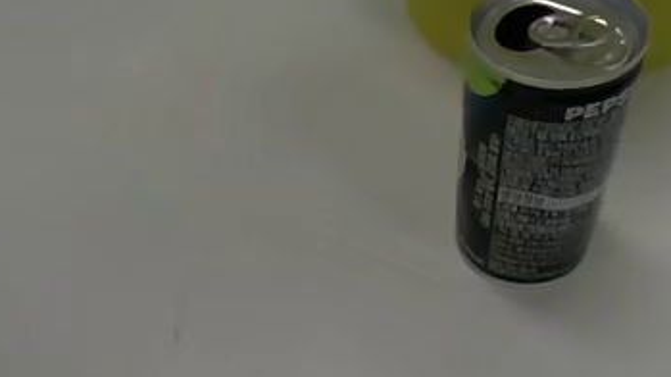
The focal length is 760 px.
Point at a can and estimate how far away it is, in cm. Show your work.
Position in the image: (546, 83)
Edges: (463, 121), (620, 135)
Span in pixels = sqrt((620 - 463)^2 + (135 - 121)^2) = 158 px
Actual span ≈ 4.7 cm
Distance from the camera = focal length * actual span / span in pixels = 760 * 4.7 / 158 = 22.6 cm
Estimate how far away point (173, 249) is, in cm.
31.3
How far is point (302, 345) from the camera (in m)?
0.28
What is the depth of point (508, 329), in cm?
27.5
